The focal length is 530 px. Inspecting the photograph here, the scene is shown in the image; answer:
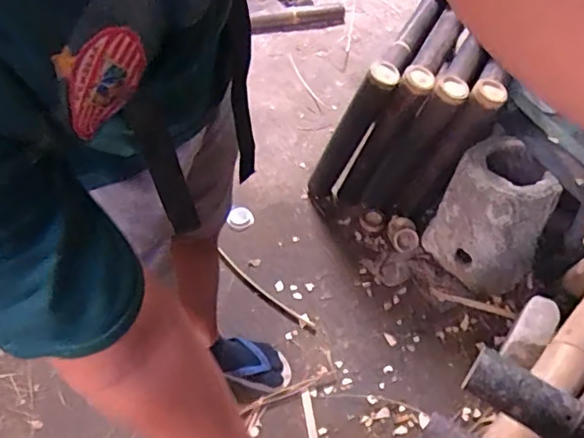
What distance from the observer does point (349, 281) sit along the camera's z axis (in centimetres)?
145.8

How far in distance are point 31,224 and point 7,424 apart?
3.941 feet

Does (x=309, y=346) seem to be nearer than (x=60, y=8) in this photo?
No

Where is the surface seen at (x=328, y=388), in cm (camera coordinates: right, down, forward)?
(8.7, 40.4, 127.6)

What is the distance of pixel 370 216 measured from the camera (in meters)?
1.572

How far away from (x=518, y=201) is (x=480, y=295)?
0.343 m

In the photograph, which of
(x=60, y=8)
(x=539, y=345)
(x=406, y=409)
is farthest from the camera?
(x=406, y=409)

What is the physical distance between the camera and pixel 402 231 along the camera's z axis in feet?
4.930

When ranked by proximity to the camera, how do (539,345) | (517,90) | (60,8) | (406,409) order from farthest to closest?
(517,90), (406,409), (539,345), (60,8)

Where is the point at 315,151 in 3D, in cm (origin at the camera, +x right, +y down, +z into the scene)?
(7.8, -23.1, 181.7)

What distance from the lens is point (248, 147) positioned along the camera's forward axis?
0.702 m

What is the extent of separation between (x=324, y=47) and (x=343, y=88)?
0.226m

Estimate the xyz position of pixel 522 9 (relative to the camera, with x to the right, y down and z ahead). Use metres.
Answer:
(0.114, -0.104, 0.265)

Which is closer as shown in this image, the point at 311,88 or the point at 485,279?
the point at 485,279

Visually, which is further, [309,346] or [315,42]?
[315,42]

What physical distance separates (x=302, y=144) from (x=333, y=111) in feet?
0.704

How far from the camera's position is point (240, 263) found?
1503mm

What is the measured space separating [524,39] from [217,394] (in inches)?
14.79

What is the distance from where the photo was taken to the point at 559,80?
259 mm

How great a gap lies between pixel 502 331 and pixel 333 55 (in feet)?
4.176

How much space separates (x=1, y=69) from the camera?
0.221 metres

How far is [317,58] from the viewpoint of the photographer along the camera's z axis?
6.932 feet

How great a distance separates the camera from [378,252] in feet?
4.919
